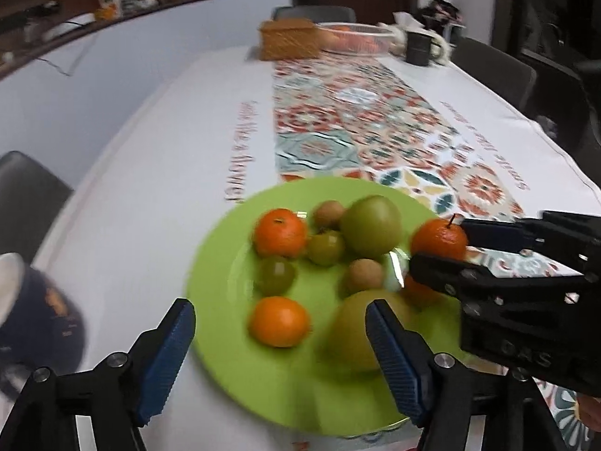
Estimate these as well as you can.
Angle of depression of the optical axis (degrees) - 47°
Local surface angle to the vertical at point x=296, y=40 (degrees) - 1°
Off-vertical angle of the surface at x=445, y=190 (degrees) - 90°
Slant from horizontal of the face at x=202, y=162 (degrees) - 0°
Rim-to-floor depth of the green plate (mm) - 17 mm
